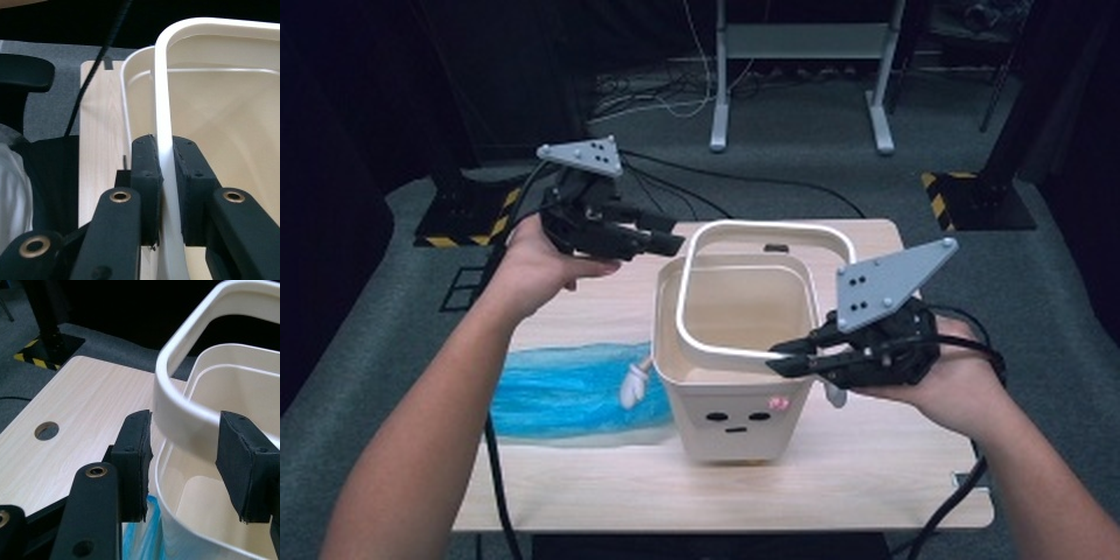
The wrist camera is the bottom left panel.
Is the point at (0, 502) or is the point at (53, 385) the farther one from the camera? the point at (53, 385)
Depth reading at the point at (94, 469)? approx. 0.074 metres
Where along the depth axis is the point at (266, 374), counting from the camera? approx. 0.225 metres
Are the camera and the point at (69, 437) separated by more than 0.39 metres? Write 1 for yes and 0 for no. 1
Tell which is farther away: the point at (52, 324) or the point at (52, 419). the point at (52, 324)
